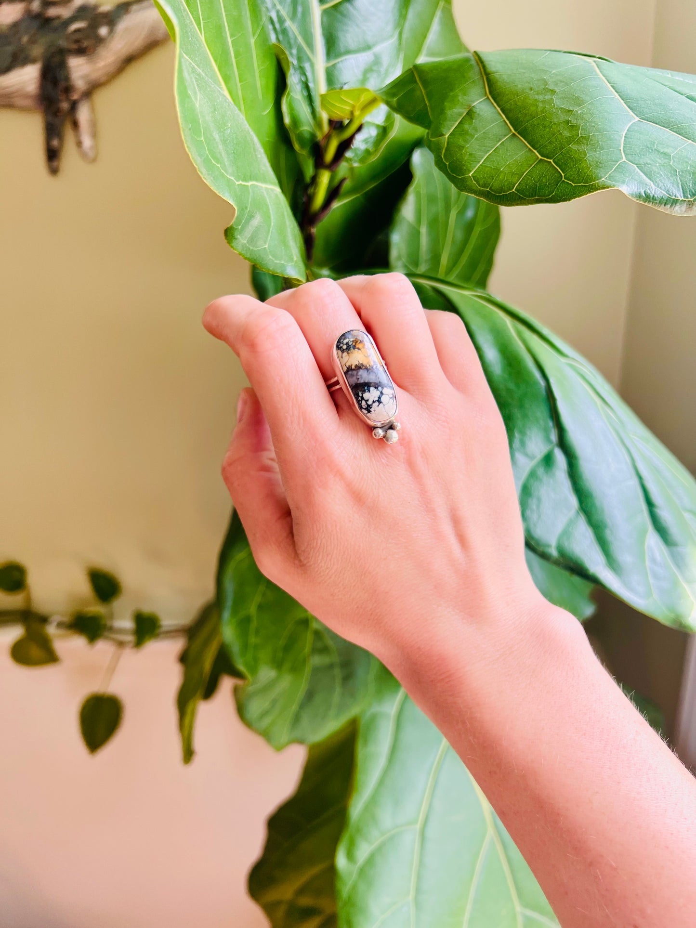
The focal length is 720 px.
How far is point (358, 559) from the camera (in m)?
0.210
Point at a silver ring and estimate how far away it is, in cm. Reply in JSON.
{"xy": [366, 383], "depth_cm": 19.6}
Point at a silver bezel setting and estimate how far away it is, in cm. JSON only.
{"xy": [349, 392], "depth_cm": 19.7}
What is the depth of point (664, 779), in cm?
19.2
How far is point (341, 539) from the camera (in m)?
0.209
